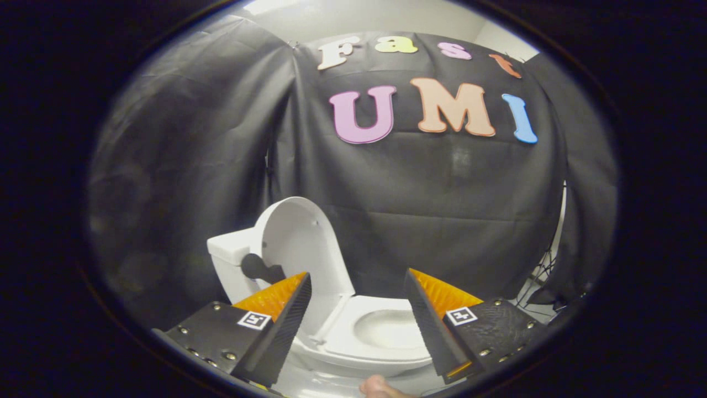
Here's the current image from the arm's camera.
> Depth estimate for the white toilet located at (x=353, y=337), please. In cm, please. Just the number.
37.7
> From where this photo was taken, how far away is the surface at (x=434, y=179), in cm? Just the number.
68.9
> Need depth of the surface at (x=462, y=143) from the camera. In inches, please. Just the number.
24.8
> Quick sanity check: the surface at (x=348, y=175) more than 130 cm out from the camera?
No
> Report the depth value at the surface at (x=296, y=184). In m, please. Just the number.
0.793
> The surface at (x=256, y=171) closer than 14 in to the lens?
No
